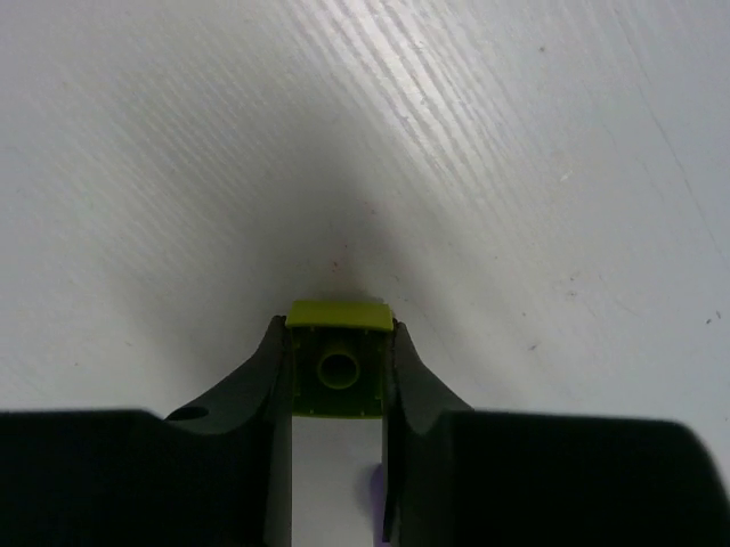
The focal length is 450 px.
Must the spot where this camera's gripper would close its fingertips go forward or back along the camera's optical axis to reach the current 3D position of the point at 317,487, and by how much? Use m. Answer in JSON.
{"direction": "forward", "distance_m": 0.028}

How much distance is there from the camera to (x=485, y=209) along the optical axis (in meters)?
0.143

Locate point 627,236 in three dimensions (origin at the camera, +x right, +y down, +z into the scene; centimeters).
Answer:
(8.8, -1.5, 14.9)

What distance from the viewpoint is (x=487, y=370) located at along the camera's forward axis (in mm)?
163

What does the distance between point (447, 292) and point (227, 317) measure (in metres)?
0.075

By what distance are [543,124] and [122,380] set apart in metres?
0.164

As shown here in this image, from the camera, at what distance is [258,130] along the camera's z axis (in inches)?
5.17

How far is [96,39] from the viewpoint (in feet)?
0.398

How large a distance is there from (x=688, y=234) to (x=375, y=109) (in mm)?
113

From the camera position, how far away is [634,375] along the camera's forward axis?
168 mm

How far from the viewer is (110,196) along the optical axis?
0.136 meters

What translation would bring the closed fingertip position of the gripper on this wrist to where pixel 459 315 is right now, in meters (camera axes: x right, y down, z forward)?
(0.039, -0.004, 0.006)

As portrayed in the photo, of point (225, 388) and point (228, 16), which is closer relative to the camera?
point (225, 388)

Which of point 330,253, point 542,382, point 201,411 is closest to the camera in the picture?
point 201,411

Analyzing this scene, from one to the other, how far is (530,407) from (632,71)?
0.119m

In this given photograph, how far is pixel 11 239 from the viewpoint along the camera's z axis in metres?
0.138

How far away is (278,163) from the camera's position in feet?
0.443

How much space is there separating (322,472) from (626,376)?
0.123 metres

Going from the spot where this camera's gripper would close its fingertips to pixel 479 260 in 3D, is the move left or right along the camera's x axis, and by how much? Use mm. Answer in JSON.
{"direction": "right", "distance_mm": 44}

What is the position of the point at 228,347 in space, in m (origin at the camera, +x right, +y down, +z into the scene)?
(-0.047, 0.023, 0.155)

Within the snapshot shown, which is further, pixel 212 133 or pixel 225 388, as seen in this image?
pixel 212 133

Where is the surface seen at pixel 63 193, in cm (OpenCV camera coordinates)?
(-9.2, -2.7, 13.5)

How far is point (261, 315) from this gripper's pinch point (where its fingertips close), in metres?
0.029

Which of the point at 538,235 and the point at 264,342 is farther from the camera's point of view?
the point at 538,235

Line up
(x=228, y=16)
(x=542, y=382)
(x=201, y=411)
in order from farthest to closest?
(x=542, y=382) > (x=228, y=16) > (x=201, y=411)

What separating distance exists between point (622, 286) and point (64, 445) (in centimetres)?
16.5

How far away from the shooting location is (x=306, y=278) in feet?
0.485
